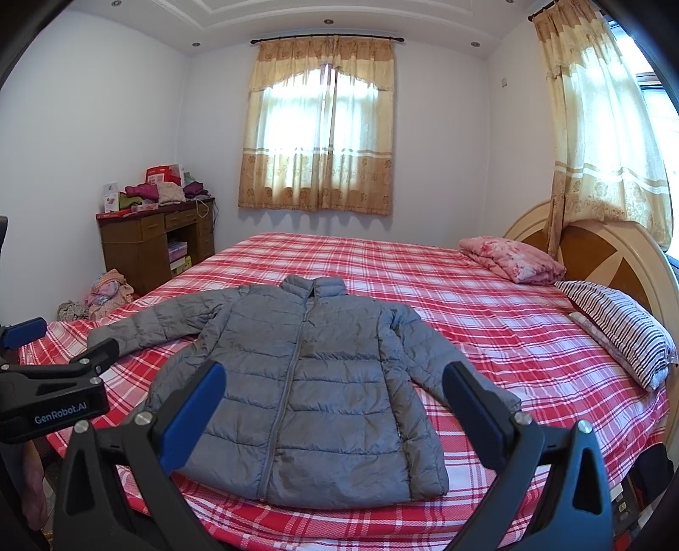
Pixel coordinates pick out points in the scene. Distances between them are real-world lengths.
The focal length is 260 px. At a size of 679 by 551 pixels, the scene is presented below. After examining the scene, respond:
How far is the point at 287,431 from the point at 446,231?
2.37 m

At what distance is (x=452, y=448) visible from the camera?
0.27 meters

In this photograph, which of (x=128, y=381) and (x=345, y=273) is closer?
(x=128, y=381)

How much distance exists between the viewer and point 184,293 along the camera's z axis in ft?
2.27

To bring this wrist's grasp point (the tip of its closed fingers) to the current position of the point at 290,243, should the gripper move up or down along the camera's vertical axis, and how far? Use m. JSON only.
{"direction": "up", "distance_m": 0.266}

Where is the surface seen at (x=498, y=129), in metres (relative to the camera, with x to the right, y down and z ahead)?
(1.462, -1.394, 1.636)

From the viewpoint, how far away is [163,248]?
172.9cm

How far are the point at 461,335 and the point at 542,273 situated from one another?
33.16 inches

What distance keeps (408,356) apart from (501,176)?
2.09 metres

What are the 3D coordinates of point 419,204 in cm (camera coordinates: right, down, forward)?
(80.0, -75.3, 220.3)

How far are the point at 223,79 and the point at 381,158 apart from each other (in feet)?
6.22

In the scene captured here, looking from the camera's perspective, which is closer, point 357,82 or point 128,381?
point 128,381

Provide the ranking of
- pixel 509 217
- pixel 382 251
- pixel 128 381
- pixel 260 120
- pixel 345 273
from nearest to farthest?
pixel 128 381 < pixel 345 273 < pixel 382 251 < pixel 509 217 < pixel 260 120

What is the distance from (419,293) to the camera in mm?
794

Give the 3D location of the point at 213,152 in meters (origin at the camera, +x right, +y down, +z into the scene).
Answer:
(-1.207, -1.375, 2.214)

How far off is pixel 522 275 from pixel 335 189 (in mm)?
1752

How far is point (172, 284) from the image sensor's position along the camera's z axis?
0.74 meters

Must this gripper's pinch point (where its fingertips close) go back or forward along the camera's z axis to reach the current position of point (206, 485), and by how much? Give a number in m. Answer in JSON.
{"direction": "forward", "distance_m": 0.075}

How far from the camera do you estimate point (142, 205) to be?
149.8cm

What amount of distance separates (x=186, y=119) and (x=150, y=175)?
0.83m

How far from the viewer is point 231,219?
2.45 metres

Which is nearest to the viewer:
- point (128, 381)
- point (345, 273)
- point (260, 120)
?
point (128, 381)

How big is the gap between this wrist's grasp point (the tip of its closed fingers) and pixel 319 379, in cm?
26.3

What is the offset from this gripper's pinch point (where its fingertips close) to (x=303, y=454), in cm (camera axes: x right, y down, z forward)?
(-3.2, 14.7, 11.6)

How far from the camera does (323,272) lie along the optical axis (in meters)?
0.93

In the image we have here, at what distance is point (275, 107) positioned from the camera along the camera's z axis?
2.02m

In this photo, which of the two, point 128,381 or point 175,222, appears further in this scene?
point 175,222
